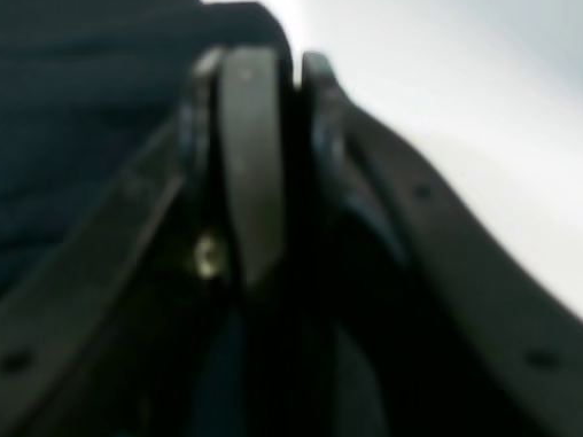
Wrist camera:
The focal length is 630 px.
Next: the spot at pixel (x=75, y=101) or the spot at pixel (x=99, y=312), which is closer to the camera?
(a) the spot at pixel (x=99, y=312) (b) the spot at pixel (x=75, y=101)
a
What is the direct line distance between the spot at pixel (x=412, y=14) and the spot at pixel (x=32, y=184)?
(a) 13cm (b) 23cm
a
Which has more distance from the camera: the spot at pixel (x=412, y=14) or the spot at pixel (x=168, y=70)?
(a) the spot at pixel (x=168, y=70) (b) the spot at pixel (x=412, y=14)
b
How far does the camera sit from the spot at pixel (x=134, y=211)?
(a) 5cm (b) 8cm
b
